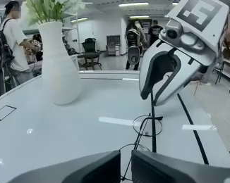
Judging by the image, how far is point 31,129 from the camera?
0.208 metres

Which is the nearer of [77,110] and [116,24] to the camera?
[77,110]

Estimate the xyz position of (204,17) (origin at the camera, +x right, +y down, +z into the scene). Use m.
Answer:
(0.118, -0.104, 0.100)

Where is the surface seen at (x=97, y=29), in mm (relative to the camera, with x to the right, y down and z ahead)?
(-890, -3088, 4926)

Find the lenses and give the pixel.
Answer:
(148,126)

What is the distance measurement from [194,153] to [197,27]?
7.48 inches

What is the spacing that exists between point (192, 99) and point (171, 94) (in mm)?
192

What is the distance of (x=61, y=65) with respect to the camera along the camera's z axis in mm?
261

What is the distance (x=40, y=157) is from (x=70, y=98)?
182mm

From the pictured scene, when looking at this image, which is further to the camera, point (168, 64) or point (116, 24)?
point (116, 24)

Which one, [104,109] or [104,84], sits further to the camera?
[104,84]

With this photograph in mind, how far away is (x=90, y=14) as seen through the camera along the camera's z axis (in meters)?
4.603

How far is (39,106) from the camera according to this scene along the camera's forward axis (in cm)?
30.4

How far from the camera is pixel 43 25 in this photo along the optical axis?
208 millimetres

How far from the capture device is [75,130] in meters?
0.206

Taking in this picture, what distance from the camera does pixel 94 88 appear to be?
1.266ft

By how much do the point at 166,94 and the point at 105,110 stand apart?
0.507ft

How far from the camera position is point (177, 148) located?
14.2 centimetres
